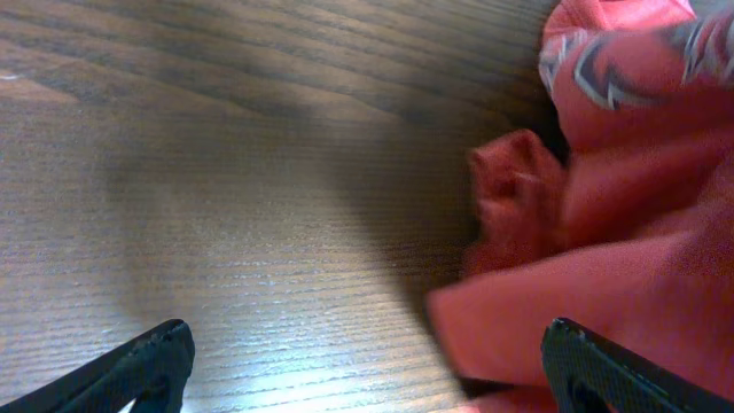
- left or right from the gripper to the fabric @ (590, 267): Right
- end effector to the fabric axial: 50 mm
